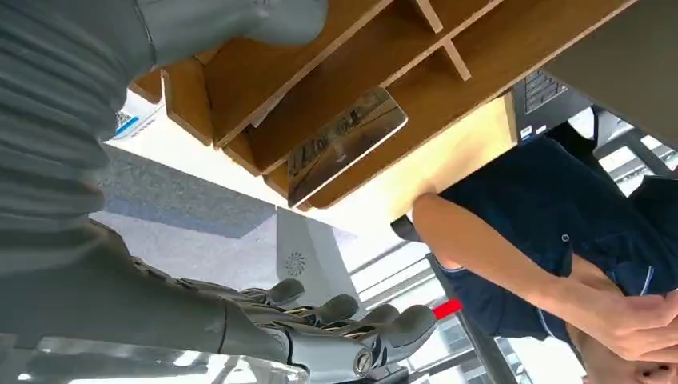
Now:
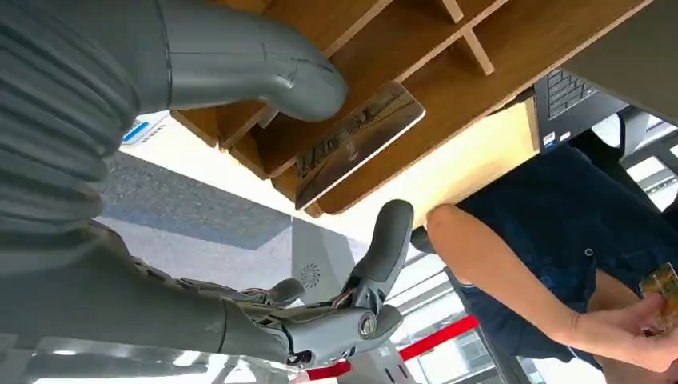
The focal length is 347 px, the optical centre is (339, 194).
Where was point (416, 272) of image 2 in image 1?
[397, 260]
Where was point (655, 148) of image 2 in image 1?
[626, 138]
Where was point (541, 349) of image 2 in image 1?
[519, 329]
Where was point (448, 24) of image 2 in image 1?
[429, 34]
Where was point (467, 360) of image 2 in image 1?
[447, 343]
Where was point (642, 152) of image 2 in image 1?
[614, 143]
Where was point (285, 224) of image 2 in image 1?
[269, 212]
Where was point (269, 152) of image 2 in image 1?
[262, 152]
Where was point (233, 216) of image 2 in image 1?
[216, 205]
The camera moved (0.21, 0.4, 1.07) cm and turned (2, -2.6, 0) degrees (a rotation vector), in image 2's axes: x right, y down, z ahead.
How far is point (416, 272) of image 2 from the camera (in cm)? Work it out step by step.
Same point in image 1: (397, 260)
Lens distortion: small
Without the rotation = (397, 260) rotated by (-2, 2.6, 0) degrees = (414, 273)
Shift in x = 414 - 416 = -2 px, too small to triangulate
Depth by eye: about 363.1 cm
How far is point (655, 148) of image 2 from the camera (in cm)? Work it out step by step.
Same point in image 1: (626, 138)
Lens distortion: small
Without the rotation = (626, 138) rotated by (-2, 2.6, 0) degrees = (652, 148)
Shift in x = 652 - 655 = -3 px, too small to triangulate
Depth by eye: about 288.2 cm
